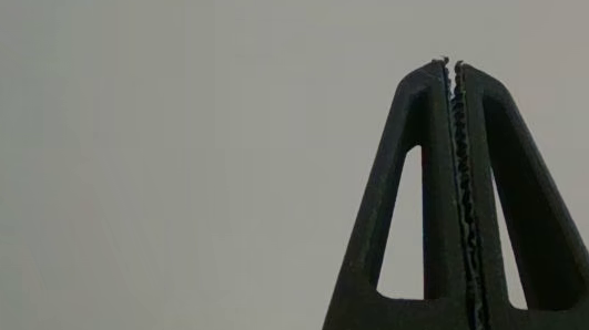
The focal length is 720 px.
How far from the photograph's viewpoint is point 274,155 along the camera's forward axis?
0.377 m

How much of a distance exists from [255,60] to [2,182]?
144 millimetres

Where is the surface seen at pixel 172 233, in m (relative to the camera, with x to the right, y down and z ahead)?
(-0.068, 0.038, 0.414)

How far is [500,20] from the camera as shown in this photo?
32.8 centimetres

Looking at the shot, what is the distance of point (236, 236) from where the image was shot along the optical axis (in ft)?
1.388

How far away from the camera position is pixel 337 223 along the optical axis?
1.402 ft

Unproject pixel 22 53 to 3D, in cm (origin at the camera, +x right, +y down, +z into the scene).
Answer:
(-11.6, -4.9, 31.6)

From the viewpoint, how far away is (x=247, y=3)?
30.9 centimetres

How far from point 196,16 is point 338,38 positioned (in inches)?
2.56

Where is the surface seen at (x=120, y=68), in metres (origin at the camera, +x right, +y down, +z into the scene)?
(-0.078, -0.044, 0.327)

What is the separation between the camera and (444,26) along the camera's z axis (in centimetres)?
32.7

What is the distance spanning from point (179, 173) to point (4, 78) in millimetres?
96

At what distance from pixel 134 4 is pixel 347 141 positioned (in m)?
0.132

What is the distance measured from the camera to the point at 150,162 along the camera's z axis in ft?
1.218

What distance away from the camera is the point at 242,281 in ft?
1.501

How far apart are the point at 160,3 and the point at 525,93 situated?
0.632ft

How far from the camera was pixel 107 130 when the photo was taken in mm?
352

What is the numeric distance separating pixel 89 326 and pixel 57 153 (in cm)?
15.6
